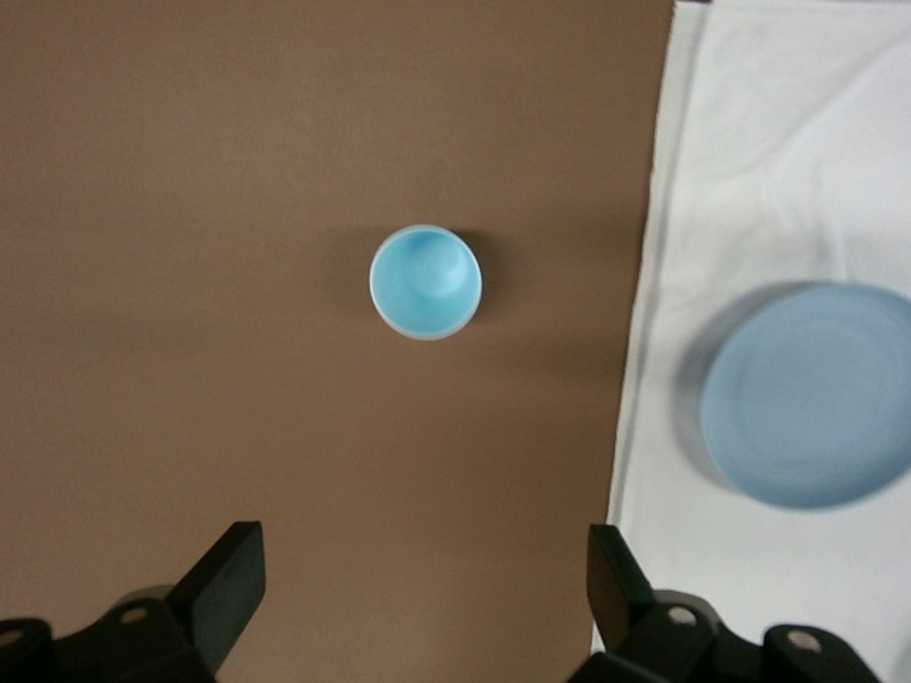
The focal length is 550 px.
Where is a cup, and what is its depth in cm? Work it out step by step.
Location: (426, 282)
Opposite edges: (369, 283), (481, 283)
Size in pixels = 481 - 369 = 112 px
True size ≈ 8.0 cm
Distance from the camera = focal length × true size / size in pixels = 550 × 8.0 / 112 = 39.3 cm
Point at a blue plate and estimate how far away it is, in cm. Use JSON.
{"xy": [813, 394], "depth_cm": 45.9}
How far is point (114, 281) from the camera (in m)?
0.466
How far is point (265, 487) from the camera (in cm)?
51.3
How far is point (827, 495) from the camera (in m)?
0.472
